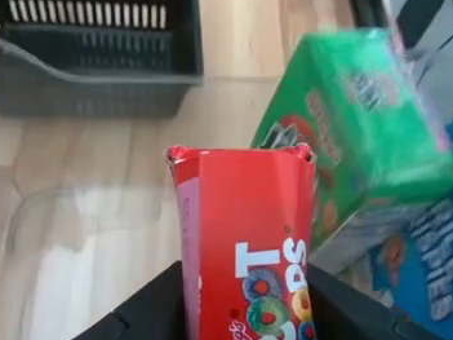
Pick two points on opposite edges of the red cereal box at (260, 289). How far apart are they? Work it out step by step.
Real size ≈ 2.3 cm
Endpoints: (185, 294), (306, 287)
Apparent size = √((306 - 185)² + (294 - 287)²) = 121 px
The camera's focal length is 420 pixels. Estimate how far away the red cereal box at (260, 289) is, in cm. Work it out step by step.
Depth = focal length × real size / apparent size = 420 × 2.3 / 121 = 8.0 cm
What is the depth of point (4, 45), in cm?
28.3
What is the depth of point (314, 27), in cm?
36.0
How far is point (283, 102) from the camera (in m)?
0.189
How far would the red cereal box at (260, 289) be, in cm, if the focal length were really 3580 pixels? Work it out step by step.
Depth = focal length × real size / apparent size = 3580 × 2.3 / 121 = 68.0 cm
